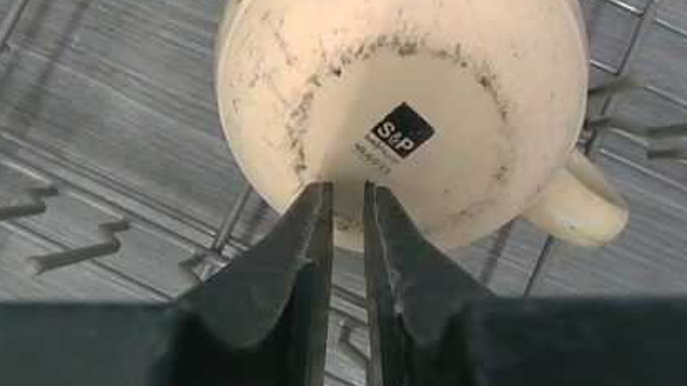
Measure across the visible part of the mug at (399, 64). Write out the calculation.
Real size ≈ 9.0 cm
Edge pixels: (215, 68), (587, 60)
Size in the image = sqrt((587 - 215)^2 + (68 - 60)^2) = 372 px
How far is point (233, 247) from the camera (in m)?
0.269
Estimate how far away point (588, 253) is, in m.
0.271
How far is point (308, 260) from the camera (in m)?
0.100
